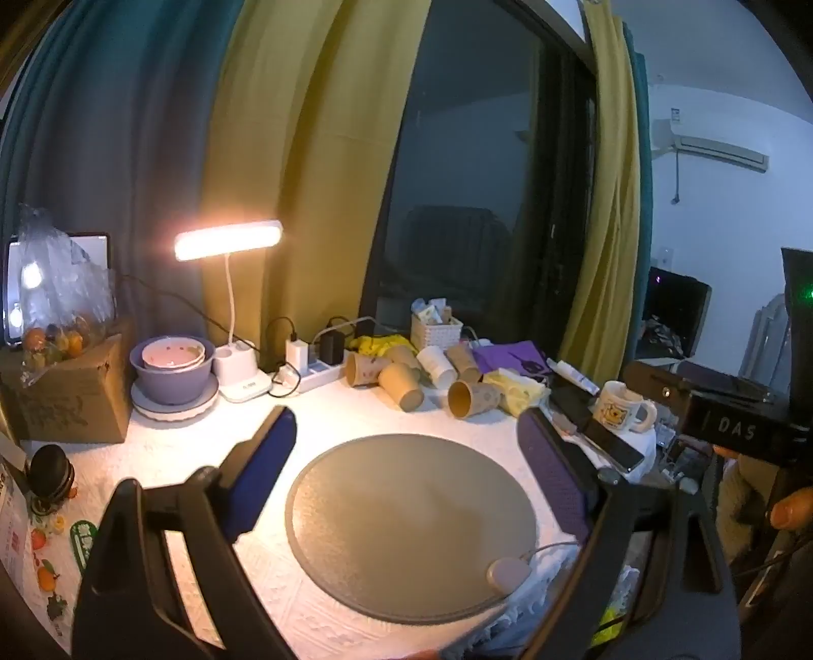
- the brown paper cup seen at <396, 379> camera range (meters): 0.58
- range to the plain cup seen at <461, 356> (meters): 0.70
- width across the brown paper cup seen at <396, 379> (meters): 0.06
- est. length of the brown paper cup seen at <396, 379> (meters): 0.10
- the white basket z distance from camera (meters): 0.72
